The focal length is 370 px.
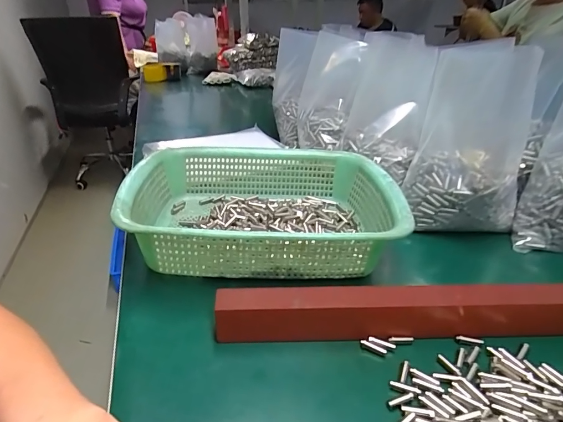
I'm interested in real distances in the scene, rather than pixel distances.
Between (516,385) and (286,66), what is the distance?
652 mm

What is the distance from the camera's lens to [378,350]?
0.312 meters

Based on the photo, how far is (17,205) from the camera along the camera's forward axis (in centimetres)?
181.0

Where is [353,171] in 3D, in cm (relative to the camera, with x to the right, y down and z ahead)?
(9.7, -5.3, 51.3)

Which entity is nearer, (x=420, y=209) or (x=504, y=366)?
(x=504, y=366)

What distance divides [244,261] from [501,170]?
320 mm

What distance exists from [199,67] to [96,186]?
118.4 centimetres

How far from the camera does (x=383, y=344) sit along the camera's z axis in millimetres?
317

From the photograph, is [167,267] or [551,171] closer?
[167,267]

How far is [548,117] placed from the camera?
0.490 m

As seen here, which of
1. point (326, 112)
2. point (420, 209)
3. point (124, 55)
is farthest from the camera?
point (124, 55)

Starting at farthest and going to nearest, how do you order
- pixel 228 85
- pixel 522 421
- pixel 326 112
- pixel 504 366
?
pixel 228 85
pixel 326 112
pixel 504 366
pixel 522 421

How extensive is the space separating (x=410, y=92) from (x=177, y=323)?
44.4cm

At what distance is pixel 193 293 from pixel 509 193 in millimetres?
380

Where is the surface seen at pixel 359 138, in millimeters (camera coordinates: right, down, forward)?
(114, -106, 555)

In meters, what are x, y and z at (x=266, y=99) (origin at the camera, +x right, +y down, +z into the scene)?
(-0.056, -0.410, 1.376)

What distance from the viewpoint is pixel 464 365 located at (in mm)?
302

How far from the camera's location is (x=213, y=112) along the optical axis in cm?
151.4

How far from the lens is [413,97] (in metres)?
0.544

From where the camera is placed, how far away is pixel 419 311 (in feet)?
1.101

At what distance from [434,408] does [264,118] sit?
129.7 cm

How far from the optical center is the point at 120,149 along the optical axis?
2.387m

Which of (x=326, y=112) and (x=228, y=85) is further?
(x=228, y=85)
